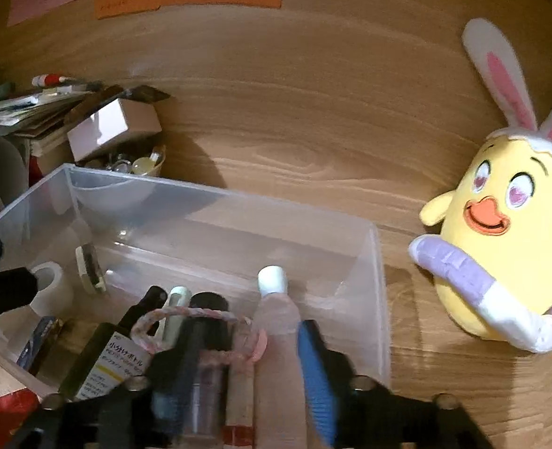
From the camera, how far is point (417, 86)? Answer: approximately 230 mm
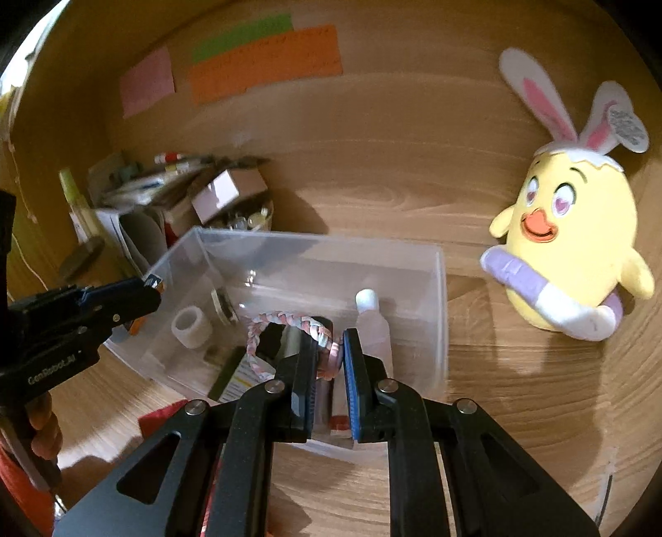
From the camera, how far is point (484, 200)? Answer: approximately 257 mm
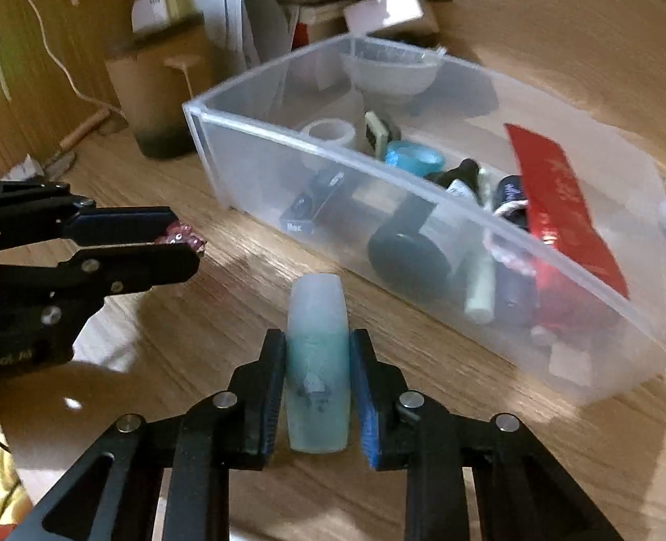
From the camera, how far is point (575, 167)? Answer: approximately 172 mm
